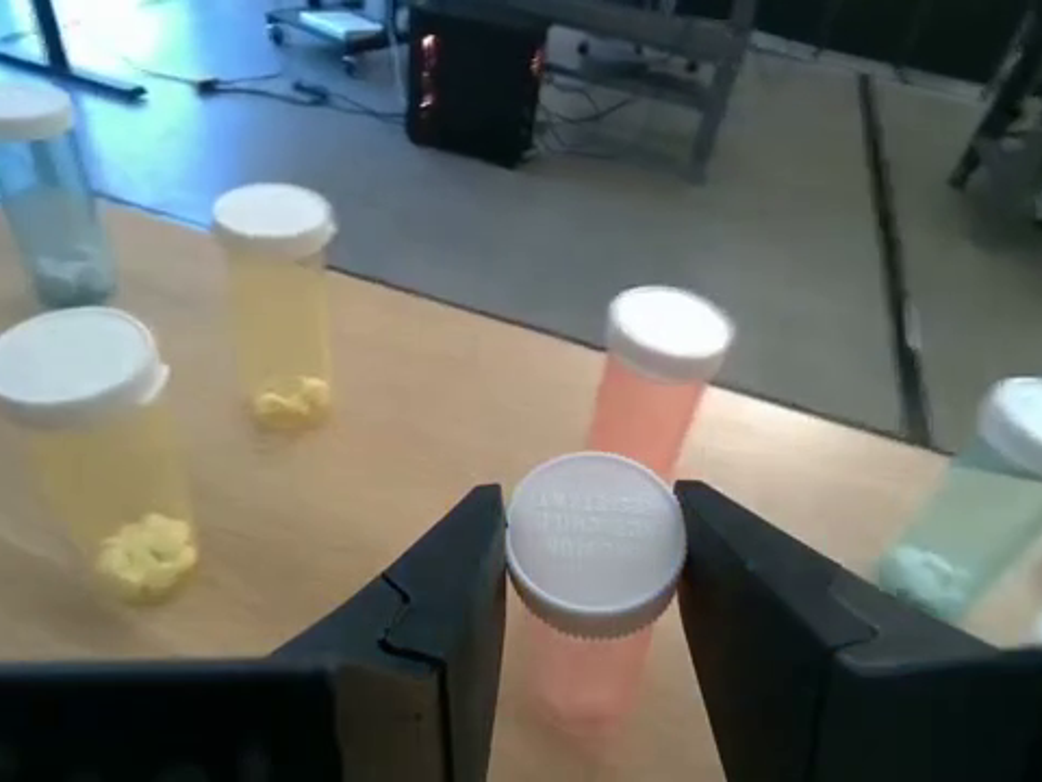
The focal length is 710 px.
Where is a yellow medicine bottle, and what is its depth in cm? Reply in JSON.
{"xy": [270, 226], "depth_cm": 15.8}
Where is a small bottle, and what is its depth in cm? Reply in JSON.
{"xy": [72, 372], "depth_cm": 11.5}
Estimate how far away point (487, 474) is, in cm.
19.7
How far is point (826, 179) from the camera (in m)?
2.954
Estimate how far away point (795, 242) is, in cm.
249.0
